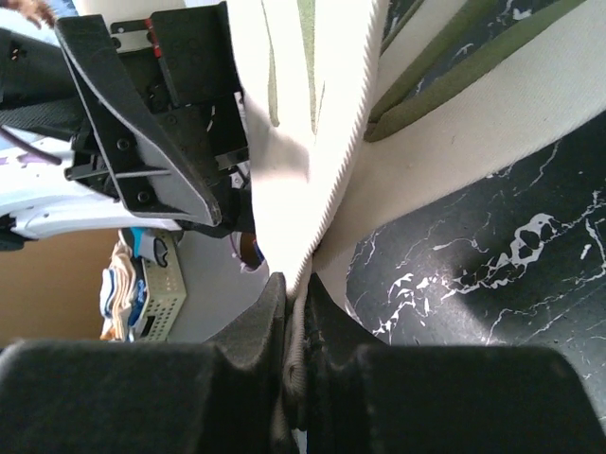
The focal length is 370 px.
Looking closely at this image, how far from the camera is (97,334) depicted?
1.313m

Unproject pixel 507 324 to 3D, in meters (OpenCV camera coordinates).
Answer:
(0.155, 0.072, 0.281)

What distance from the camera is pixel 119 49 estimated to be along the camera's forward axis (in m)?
0.196

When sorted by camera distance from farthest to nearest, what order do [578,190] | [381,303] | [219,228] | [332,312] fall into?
[219,228] > [381,303] > [578,190] > [332,312]

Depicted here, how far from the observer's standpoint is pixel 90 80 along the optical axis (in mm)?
164

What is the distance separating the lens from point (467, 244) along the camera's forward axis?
0.314 m

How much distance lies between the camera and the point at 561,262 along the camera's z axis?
0.844 feet

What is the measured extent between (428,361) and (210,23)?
23.5 centimetres

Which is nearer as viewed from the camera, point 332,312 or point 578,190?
point 332,312

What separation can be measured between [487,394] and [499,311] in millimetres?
295

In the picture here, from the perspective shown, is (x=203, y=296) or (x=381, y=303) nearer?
(x=381, y=303)

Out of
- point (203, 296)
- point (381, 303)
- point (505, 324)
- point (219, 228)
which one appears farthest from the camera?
point (203, 296)

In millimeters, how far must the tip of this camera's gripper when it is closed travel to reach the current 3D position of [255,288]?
440

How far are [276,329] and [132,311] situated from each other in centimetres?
76.9

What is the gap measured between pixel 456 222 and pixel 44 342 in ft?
1.085

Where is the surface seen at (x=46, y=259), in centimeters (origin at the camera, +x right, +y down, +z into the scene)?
(-73.2, 8.1, 104.7)

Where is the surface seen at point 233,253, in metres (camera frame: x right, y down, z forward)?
(-0.120, 0.037, 0.636)

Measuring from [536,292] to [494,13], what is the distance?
0.784ft

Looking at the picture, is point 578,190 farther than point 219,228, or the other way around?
point 219,228

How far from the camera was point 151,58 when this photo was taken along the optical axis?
207 mm

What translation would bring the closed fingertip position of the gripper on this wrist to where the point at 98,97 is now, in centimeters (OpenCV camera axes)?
(-9.9, -8.6, 3.3)

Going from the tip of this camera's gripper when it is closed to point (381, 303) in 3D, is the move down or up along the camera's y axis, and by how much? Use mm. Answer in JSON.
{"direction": "down", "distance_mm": 54}

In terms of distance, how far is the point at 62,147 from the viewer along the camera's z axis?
1.125ft

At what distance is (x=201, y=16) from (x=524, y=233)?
0.267m

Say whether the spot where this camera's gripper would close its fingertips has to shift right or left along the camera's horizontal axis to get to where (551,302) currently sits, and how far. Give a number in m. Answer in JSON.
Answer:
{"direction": "right", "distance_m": 0.178}

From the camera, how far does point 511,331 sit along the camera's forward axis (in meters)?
0.278

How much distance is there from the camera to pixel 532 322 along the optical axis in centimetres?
26.8
